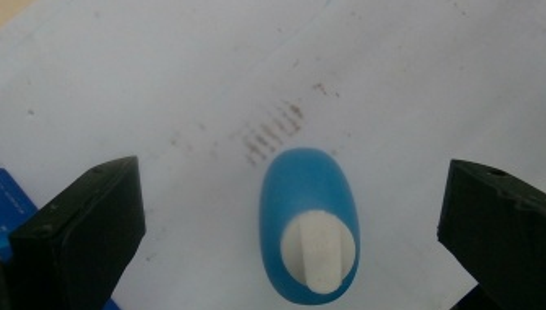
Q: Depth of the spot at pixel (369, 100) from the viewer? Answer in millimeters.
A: 355 millimeters
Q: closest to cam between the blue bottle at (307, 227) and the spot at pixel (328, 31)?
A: The blue bottle at (307, 227)
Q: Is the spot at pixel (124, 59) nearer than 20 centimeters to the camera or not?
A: No
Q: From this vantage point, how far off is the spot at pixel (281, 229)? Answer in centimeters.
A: 16.7 centimeters
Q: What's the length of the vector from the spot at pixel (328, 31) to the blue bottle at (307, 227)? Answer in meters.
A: 0.259 meters
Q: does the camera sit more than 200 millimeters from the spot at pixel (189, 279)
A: Yes
